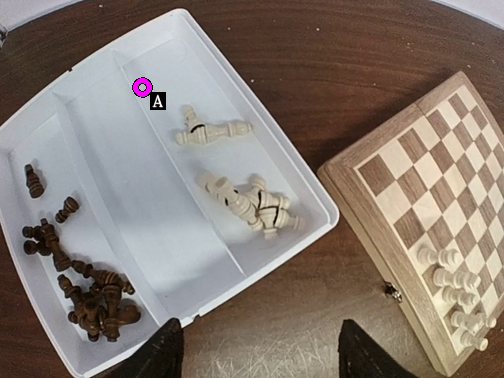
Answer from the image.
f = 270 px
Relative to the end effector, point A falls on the left.
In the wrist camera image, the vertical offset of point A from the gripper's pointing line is 9 centimetres up.
